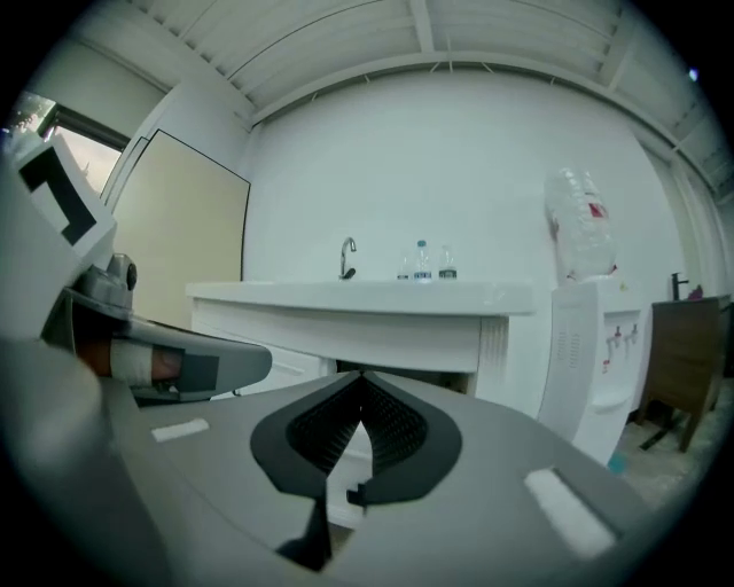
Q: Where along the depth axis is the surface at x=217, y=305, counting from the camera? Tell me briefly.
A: That's 456 millimeters.
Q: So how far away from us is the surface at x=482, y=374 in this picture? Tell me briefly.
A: The camera is 246 millimeters from the surface at x=482, y=374.
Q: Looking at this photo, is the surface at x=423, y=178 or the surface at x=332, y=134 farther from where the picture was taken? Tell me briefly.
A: The surface at x=332, y=134 is the farther one.
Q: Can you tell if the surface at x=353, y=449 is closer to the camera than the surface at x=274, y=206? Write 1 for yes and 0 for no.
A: 1
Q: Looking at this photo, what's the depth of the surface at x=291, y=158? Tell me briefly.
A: I'd say 1101 millimeters.
